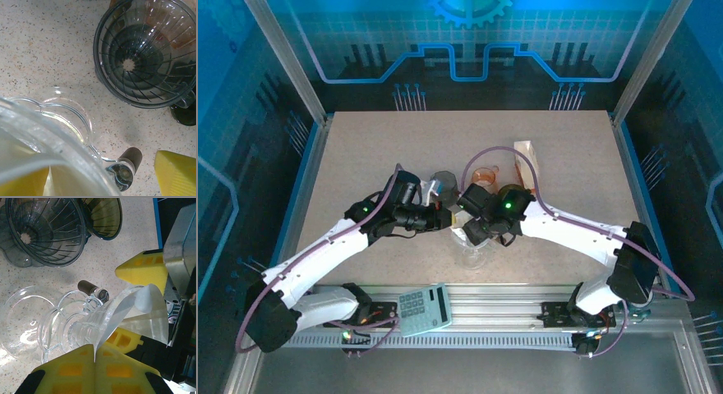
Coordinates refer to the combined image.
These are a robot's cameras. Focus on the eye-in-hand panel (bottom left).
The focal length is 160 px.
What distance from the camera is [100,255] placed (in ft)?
1.221

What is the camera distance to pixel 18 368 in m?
0.238

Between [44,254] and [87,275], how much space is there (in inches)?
5.36

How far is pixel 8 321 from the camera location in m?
0.226

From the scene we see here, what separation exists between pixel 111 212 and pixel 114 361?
29.1cm

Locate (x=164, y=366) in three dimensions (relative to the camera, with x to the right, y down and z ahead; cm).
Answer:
(4.3, 4.6, 10.3)

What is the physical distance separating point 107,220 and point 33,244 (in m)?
0.144

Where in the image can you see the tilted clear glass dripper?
(63,328)

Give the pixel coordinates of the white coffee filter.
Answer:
(145,308)

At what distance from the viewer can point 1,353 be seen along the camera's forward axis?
21.9 centimetres

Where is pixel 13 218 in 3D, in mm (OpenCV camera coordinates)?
(-89, -82, 162)

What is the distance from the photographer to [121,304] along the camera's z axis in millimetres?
112

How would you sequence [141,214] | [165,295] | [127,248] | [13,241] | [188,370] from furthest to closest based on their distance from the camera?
[141,214] > [127,248] > [13,241] > [165,295] > [188,370]

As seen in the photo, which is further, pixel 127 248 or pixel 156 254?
pixel 127 248

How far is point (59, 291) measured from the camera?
290 millimetres

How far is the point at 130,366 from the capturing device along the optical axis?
0.068 m

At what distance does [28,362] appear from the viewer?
0.816 ft

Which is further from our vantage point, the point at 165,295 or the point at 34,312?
the point at 34,312

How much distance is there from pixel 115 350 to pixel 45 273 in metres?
0.221
